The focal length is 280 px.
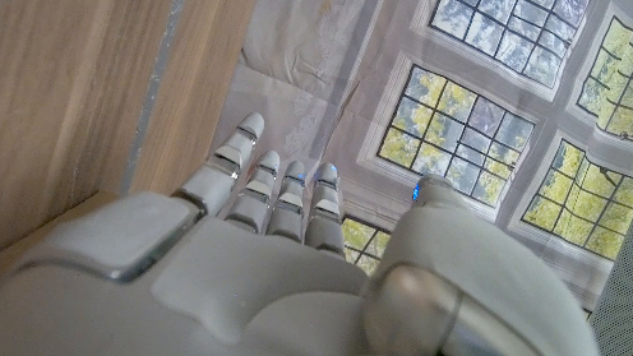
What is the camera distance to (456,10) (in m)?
0.497

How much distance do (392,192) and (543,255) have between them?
36.2 cm

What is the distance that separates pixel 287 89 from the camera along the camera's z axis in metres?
0.491

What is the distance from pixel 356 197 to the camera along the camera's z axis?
1.723 ft

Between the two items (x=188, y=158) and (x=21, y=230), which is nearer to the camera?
(x=21, y=230)

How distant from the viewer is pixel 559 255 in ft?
2.067

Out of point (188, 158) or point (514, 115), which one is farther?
point (514, 115)

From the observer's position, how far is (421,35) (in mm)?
496

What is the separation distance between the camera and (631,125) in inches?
24.32

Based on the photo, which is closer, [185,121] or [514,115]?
[185,121]

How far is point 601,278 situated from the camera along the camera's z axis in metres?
0.653

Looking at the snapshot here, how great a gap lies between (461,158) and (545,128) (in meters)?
0.180

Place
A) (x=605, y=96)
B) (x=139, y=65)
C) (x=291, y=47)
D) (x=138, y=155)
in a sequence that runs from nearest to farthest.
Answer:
(x=139, y=65)
(x=138, y=155)
(x=291, y=47)
(x=605, y=96)

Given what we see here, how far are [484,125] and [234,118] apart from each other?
0.455 metres

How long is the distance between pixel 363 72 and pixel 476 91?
0.211m

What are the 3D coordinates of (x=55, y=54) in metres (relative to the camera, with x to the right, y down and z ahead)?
(-0.129, -0.057, 0.133)

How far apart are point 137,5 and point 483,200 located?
600 millimetres

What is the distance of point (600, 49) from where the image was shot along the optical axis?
56.2 cm

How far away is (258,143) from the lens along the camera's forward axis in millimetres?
492

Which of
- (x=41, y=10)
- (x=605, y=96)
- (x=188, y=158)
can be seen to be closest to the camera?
(x=41, y=10)

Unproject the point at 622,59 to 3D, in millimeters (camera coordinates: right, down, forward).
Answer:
(601, -217, 584)

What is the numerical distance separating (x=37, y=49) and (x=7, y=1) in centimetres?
2.2

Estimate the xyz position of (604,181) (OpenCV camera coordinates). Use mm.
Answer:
(612, 7, 635)
